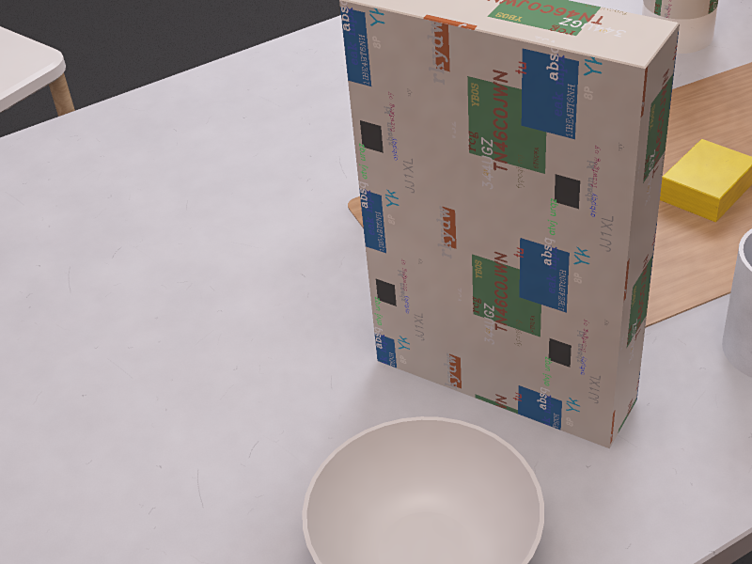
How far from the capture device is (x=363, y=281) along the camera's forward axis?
0.964 metres

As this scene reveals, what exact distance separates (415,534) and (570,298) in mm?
188

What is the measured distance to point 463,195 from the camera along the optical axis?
73.2 cm

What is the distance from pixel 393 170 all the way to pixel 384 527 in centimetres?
23.9

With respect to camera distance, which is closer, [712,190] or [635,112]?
[635,112]

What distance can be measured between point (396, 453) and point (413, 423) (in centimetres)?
2.5

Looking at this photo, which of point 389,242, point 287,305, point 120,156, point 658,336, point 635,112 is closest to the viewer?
point 635,112

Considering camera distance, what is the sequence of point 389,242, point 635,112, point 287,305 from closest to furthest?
1. point 635,112
2. point 389,242
3. point 287,305

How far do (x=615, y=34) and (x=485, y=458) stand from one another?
0.971 ft

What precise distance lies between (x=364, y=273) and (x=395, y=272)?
0.159 meters

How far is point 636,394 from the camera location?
0.835 m

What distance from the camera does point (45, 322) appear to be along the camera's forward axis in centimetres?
95.5

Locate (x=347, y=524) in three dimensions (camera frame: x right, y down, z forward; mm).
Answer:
(-19, 161, 760)

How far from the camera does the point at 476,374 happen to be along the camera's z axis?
0.838 metres

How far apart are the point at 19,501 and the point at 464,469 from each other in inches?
12.51

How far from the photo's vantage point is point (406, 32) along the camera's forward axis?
0.675 m

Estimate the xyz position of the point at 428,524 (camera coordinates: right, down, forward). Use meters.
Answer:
(0.035, 0.163, 0.769)

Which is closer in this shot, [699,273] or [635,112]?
[635,112]

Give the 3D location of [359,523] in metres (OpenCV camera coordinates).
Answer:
(-0.011, 0.161, 0.766)

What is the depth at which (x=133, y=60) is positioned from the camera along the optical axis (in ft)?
8.848

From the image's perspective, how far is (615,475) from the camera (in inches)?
31.24

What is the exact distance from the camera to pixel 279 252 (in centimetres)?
100.1
